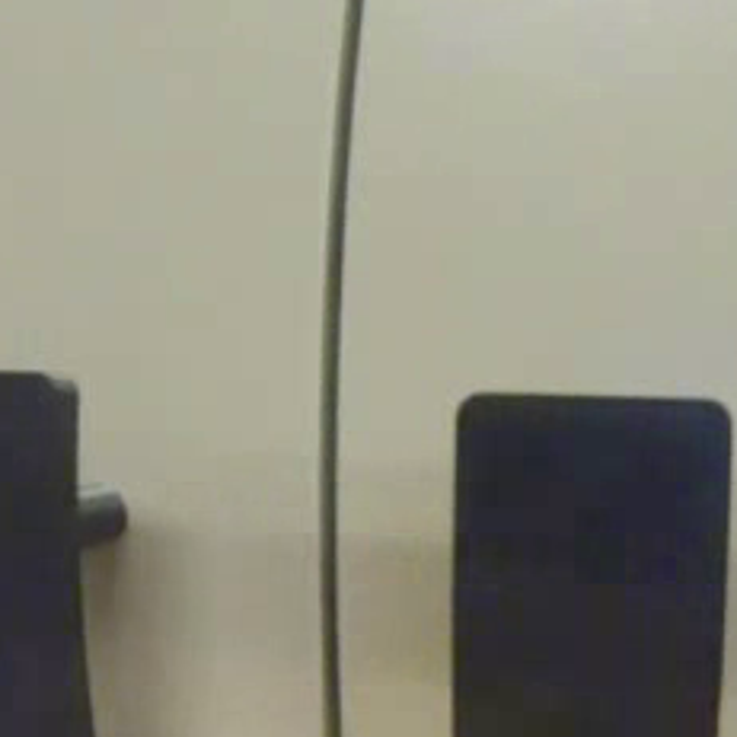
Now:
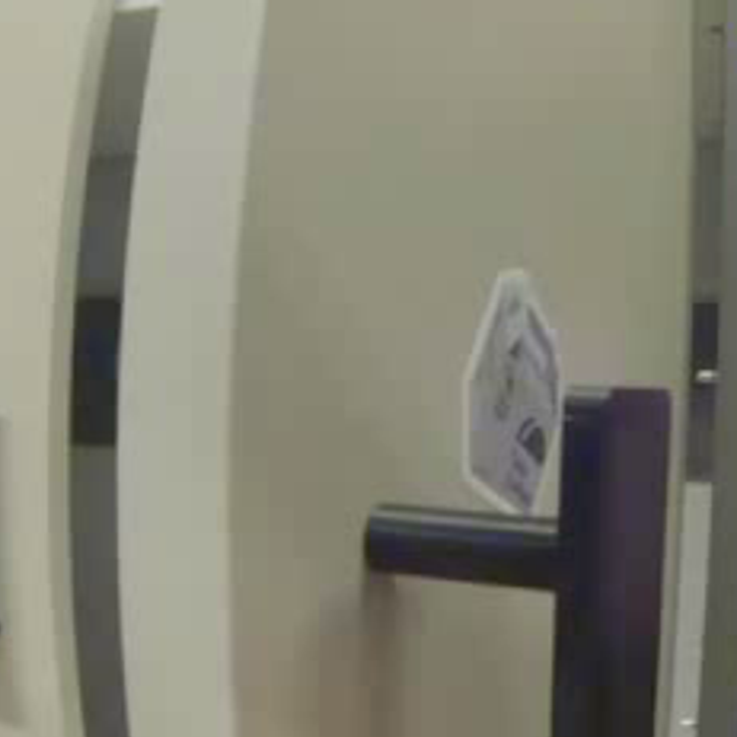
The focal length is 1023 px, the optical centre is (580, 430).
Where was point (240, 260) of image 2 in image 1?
moved
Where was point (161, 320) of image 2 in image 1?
moved
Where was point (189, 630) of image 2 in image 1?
moved
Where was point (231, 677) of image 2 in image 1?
moved
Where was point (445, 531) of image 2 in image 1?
moved
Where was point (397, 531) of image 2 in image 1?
moved
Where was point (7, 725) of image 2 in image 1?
out of view
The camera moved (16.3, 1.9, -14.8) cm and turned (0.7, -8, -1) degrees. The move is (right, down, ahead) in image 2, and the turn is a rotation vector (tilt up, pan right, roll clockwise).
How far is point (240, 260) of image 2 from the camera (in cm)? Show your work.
Same point in image 1: it moved, so can't triangulate
Estimated depth ≈ 10.9 cm
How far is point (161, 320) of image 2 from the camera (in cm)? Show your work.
Same point in image 1: it moved, so can't triangulate
Estimated depth ≈ 10.9 cm
